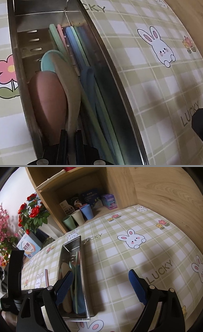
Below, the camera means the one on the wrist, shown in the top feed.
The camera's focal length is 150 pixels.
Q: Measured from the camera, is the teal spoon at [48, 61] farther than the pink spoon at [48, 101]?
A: yes
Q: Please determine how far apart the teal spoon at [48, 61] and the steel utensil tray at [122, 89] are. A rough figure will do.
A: 82 mm
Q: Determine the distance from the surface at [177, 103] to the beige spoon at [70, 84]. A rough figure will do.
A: 200 mm
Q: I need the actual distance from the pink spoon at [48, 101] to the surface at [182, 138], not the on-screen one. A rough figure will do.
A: 227 mm
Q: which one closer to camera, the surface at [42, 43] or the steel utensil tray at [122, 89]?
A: the steel utensil tray at [122, 89]
